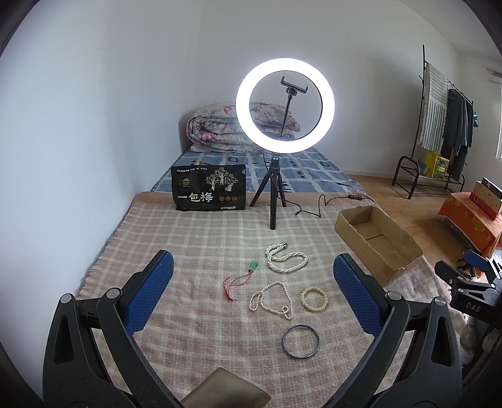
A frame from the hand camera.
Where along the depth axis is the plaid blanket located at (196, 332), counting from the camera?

about 27.1 centimetres

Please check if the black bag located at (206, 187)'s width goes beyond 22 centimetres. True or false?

false

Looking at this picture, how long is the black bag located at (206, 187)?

about 23.3 centimetres

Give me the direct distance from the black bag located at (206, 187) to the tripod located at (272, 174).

about 20.6 centimetres

